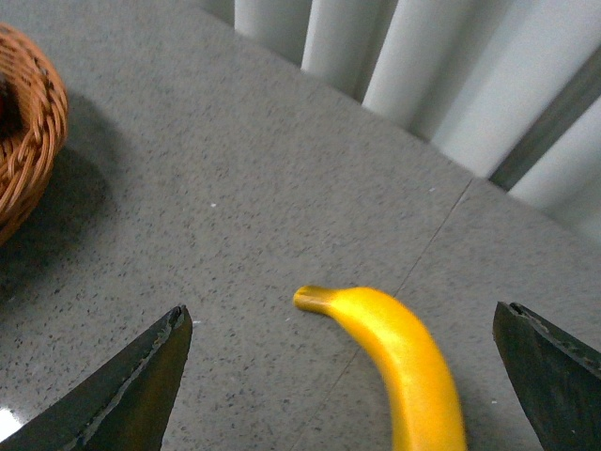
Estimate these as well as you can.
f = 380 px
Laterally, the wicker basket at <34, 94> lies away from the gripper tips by 195 millimetres left.
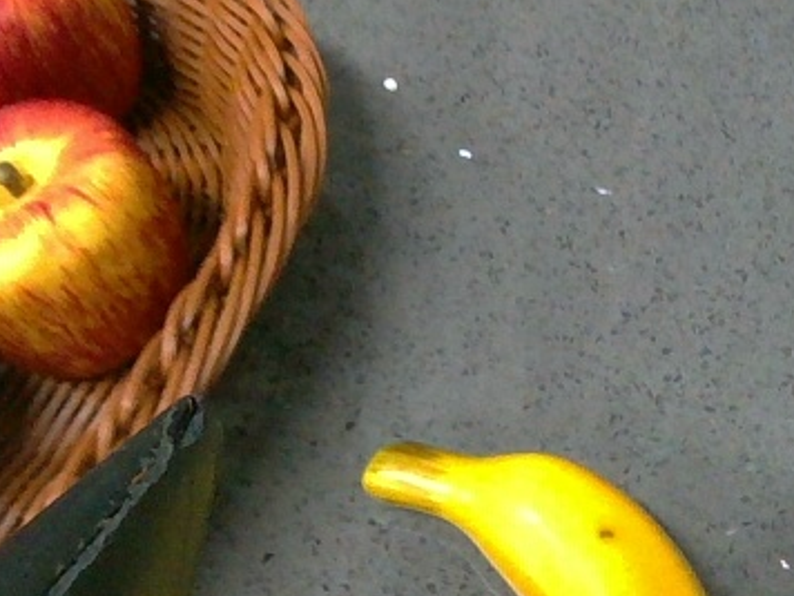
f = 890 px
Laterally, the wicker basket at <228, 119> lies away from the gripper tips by 92 millimetres left.
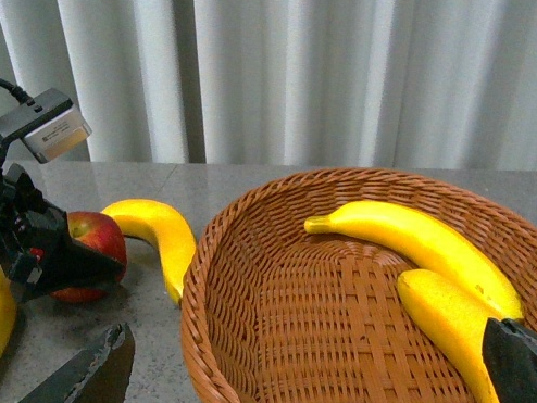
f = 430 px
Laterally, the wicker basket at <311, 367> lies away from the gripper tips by 24 millimetres right.
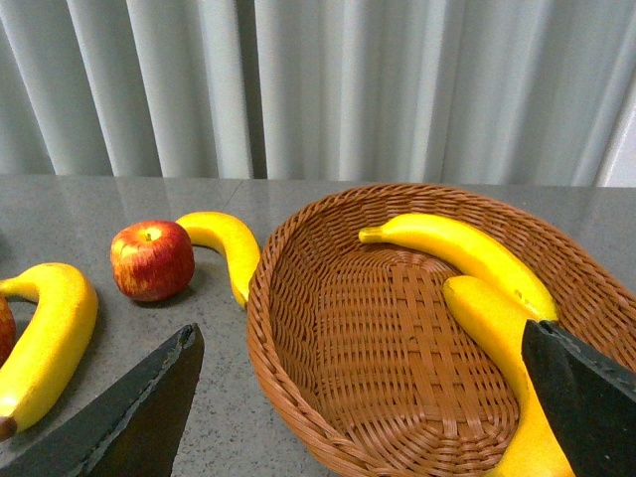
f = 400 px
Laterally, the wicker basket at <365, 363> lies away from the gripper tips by 25 millimetres right.
